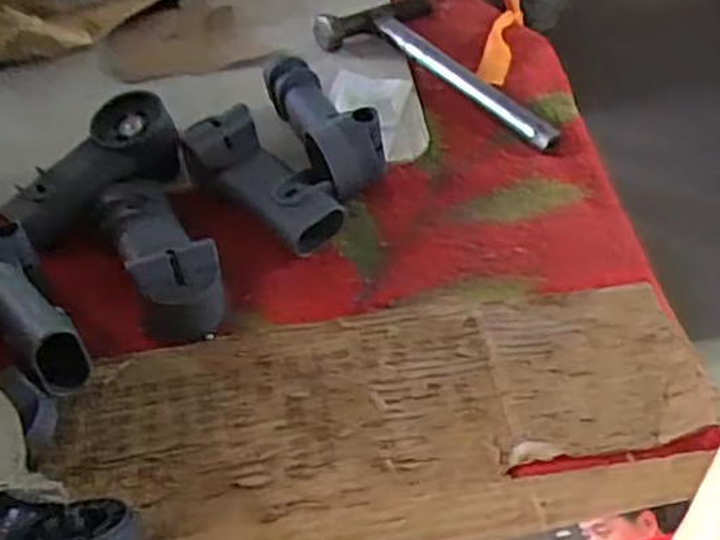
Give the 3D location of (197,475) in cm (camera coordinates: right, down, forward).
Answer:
(-10.4, 13.1, 51.6)

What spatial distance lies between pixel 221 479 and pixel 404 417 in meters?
0.125

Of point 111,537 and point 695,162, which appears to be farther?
point 695,162

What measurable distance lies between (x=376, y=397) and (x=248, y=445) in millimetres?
91

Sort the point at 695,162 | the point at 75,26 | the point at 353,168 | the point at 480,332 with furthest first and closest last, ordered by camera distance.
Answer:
the point at 695,162 → the point at 75,26 → the point at 353,168 → the point at 480,332

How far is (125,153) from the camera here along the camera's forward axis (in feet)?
2.262

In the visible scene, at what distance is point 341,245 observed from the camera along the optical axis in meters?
0.656

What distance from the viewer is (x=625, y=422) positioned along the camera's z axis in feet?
1.736

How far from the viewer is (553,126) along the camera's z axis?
2.448ft

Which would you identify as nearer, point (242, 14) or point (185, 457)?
point (185, 457)

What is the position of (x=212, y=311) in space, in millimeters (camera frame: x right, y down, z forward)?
(-108, 30, 590)

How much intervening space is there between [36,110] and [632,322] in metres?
0.585

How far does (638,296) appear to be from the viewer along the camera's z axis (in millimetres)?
614

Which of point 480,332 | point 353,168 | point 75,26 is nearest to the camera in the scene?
point 480,332

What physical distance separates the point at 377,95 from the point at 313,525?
0.446 metres

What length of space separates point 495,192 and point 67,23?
48.5cm

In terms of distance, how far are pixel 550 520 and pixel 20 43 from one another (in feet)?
2.250

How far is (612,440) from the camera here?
0.521 meters

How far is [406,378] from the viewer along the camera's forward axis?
0.559 meters

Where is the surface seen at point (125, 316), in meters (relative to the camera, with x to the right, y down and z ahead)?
(-0.189, 0.038, 0.651)

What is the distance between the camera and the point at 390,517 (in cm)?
48.7

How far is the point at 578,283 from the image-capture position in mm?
623

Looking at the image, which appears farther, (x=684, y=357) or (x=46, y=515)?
(x=684, y=357)
